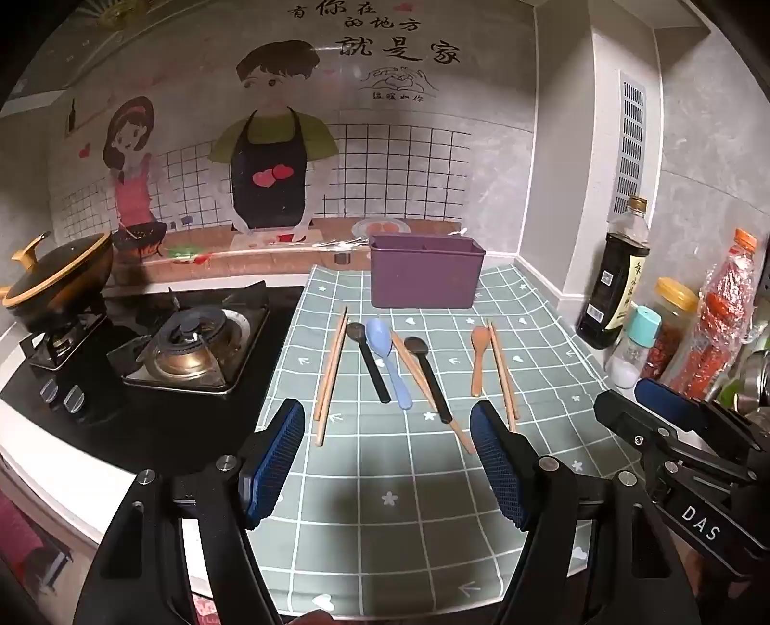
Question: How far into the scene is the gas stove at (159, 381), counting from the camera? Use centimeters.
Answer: 30.3 centimeters

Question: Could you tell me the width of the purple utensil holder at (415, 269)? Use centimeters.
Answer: 18.0 centimeters

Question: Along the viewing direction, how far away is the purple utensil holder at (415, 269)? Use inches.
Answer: 18.2 inches

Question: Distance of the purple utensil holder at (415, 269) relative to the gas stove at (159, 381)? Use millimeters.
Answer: 416 millimeters

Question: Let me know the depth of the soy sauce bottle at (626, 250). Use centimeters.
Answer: 32.5 centimeters

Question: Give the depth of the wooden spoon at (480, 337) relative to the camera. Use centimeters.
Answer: 42.7 centimeters

